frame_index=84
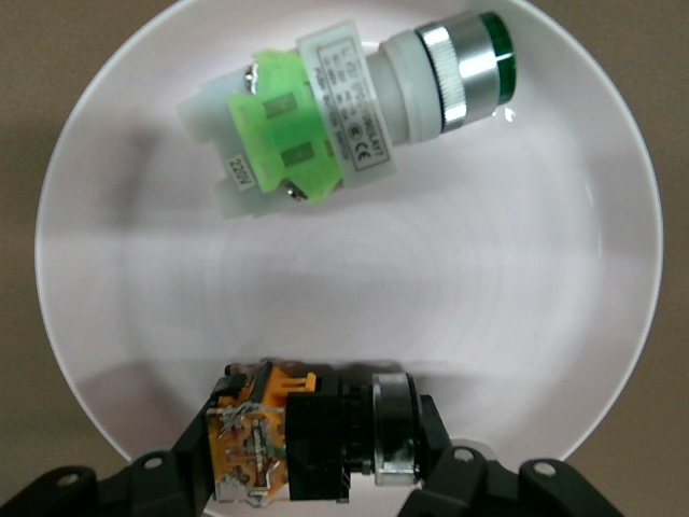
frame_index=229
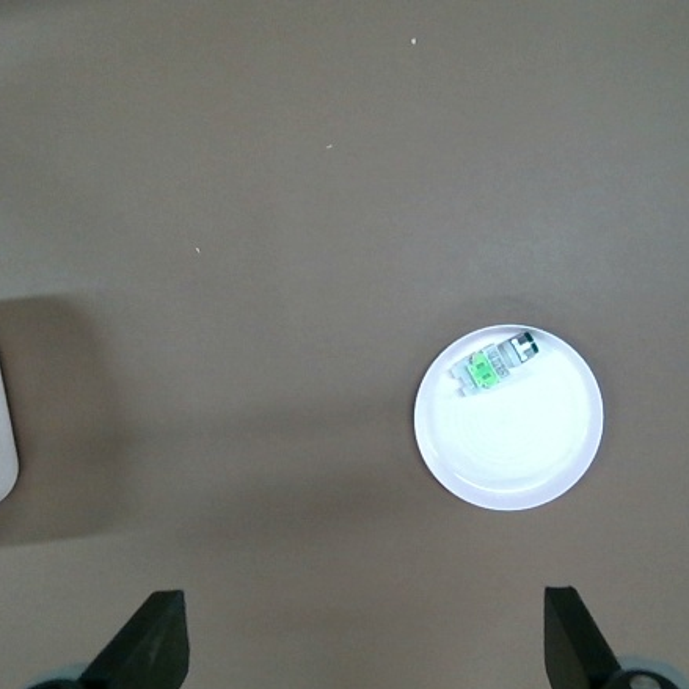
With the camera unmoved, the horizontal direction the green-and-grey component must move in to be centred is left.
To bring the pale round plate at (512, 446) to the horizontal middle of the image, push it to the left.
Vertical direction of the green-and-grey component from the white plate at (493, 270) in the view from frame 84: up
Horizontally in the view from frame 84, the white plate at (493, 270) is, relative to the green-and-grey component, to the right.
